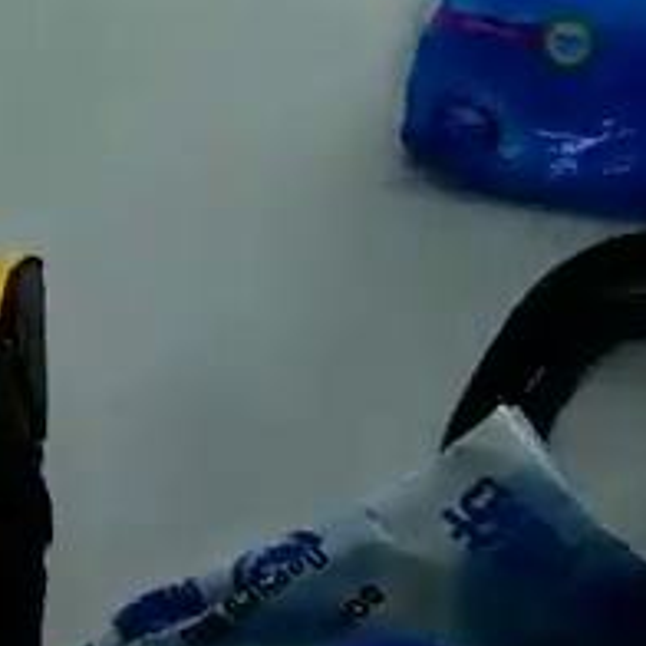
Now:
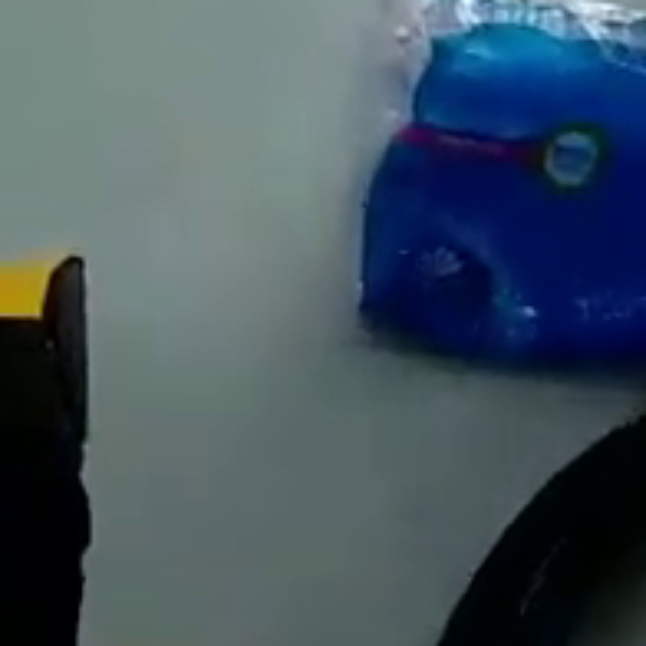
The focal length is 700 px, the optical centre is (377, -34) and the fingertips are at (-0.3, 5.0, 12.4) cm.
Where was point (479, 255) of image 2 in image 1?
[495, 111]
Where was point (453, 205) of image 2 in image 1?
[474, 73]
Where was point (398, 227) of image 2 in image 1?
[432, 86]
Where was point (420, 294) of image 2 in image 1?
[449, 136]
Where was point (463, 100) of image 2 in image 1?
out of view
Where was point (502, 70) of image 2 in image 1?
out of view
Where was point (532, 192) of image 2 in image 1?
[537, 67]
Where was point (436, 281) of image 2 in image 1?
[462, 128]
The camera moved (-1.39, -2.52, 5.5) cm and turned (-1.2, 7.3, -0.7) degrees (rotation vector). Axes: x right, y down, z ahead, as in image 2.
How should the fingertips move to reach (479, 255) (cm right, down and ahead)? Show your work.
Same point in image 1: (495, 111)
Lens distortion: too large to triangulate
Estimated depth ≈ 14.2 cm
Right of the camera ≈ 2.2 cm
Down from the camera ≈ 6.3 cm
Offset = (right, down, depth) - fingertips = (2.2, 6.3, 14.2) - (-0.3, 5.0, 12.4) = (2.5, 1.3, 1.8) cm
If I closed now, would that point be between the fingertips? no
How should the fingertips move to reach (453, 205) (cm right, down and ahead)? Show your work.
Same point in image 1: (474, 73)
Lens distortion: small
With the camera's turn undone = (474, 73) rotated by (1.2, -7.3, 0.7) degrees = (383, 58)
Disparity in y = 58 - 205 = -147 px
Pixels from centre = 58 - (-34) = 92 px
Depth = (focal length · move down - pixels from centre · move ahead) / disparity = (700 · (-2.52) - 92 · 5.5) / (-147) = (-1764 - 506) / (-147) = -2270 / (-147) = 15.4 cm
Right of the camera ≈ 1.7 cm
Down from the camera ≈ 5.5 cm
Offset = (right, down, depth) - fingertips = (1.7, 5.5, 15.4) - (-0.3, 5.0, 12.4) = (2.0, 0.5, 3.0) cm
If I closed now, would that point be between the fingertips? no
